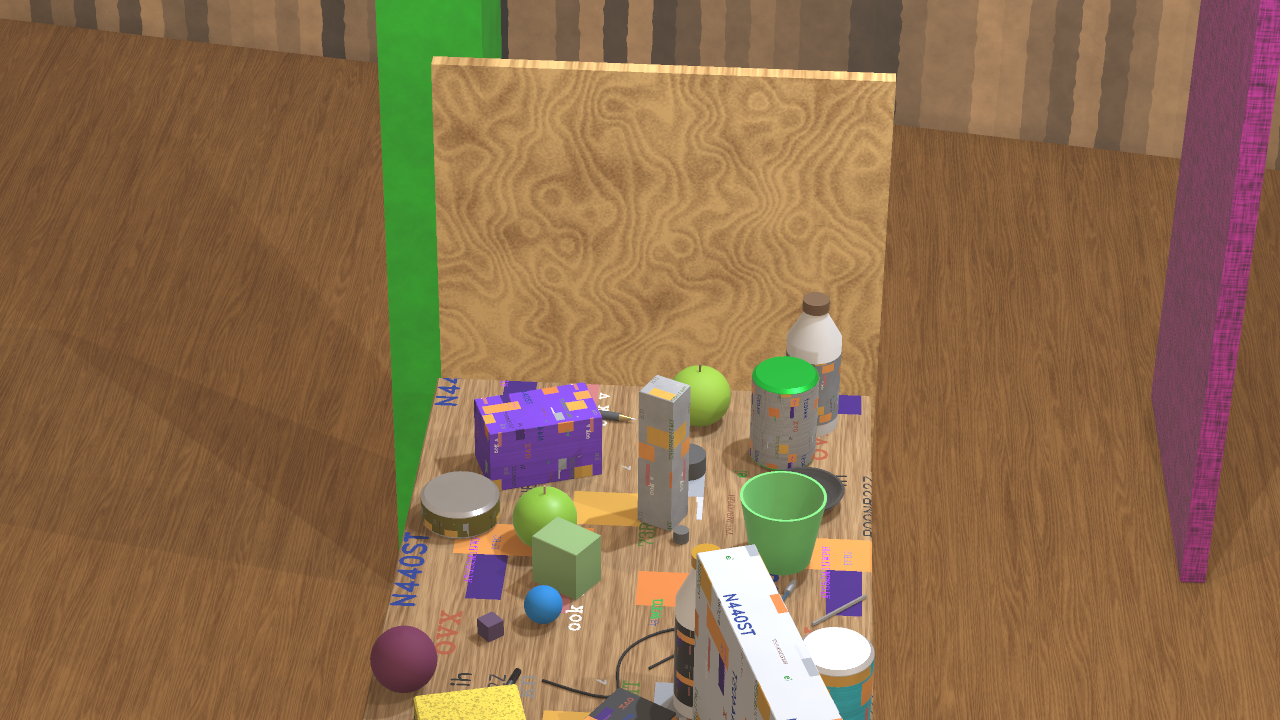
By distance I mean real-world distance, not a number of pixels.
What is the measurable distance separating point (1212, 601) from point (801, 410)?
1545 mm

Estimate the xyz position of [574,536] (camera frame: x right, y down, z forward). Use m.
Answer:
(-0.068, 0.184, 3.018)

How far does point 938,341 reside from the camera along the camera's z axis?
5.14 m

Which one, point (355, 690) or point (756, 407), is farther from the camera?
point (355, 690)

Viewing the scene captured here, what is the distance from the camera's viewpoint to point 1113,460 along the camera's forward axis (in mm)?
4833

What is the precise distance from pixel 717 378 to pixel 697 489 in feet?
0.48

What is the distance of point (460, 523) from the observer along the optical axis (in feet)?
10.15

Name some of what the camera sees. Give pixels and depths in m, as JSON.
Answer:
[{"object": "cap", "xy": [681, 534], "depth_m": 3.099}, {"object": "can", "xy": [783, 413], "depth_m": 3.177}]

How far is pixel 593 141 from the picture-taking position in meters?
3.31

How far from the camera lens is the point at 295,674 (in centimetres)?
433.9

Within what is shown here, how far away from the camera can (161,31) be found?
610.7cm

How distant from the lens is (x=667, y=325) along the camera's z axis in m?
3.44

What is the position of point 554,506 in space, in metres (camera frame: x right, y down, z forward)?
(-0.090, 0.155, 3.062)

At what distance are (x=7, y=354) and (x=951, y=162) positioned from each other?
1.86 m

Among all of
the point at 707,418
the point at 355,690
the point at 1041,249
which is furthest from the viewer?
the point at 1041,249

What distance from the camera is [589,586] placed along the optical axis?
303.6 centimetres

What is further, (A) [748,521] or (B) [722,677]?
(A) [748,521]

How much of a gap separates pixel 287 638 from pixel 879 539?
0.96 m
